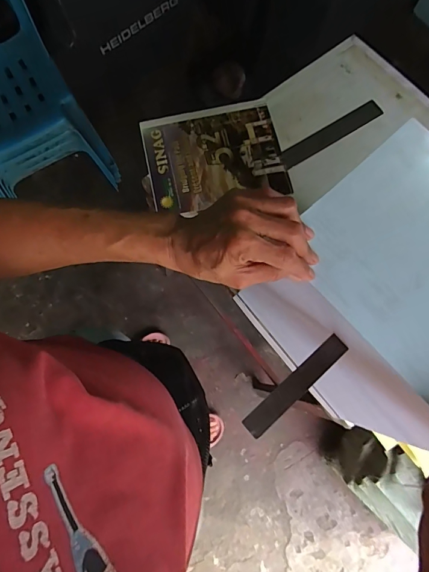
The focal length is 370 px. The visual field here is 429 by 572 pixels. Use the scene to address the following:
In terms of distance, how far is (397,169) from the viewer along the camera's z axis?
0.396 metres

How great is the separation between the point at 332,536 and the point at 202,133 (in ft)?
4.662

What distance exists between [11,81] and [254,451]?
1.522 meters

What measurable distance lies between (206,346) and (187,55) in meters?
1.324

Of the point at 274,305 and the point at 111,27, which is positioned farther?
the point at 111,27

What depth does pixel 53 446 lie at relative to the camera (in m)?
0.227

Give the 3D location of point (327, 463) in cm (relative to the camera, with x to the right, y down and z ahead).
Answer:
(39.6, 62.9, 140.5)

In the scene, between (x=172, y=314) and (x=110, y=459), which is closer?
(x=110, y=459)

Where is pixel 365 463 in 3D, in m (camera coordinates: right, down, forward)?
(0.455, 0.538, 1.211)

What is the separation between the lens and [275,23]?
5.156ft

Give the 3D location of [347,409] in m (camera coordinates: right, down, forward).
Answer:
(0.211, 0.197, 0.630)

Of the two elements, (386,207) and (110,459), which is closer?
(110,459)

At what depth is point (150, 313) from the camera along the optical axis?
149.2 cm

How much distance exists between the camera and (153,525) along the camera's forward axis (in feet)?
0.927

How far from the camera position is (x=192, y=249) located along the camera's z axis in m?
0.348

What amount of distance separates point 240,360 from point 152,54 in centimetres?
139.5

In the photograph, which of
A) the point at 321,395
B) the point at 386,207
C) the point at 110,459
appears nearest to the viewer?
the point at 110,459

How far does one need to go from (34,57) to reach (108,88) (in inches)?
24.54

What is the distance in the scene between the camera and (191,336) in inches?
58.47

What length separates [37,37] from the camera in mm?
1032

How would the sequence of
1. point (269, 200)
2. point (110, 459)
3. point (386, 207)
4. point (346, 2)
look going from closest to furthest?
point (110, 459) → point (269, 200) → point (386, 207) → point (346, 2)

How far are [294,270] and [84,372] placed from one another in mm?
210

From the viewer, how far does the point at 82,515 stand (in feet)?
0.732
